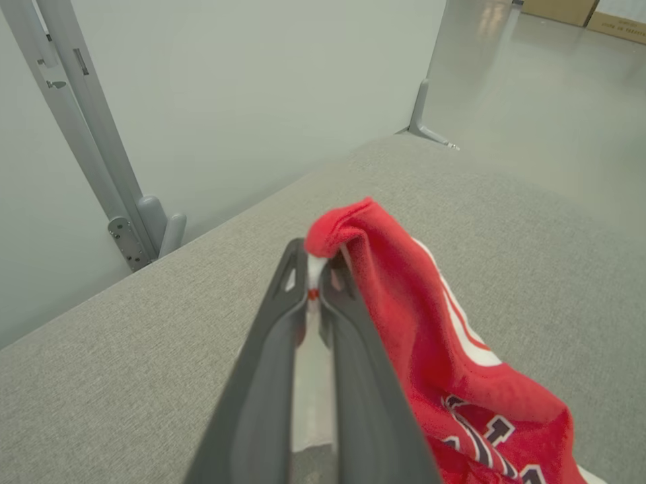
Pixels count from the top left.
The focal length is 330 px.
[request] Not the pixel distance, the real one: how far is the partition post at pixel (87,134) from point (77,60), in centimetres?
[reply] 10.1cm.
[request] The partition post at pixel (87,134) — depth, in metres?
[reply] 0.458m.
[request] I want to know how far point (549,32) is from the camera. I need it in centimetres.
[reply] 271.6cm.
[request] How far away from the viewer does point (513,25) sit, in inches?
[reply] 110.8in.
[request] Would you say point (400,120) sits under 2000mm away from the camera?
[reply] Yep.
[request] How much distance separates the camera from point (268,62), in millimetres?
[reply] 633mm.
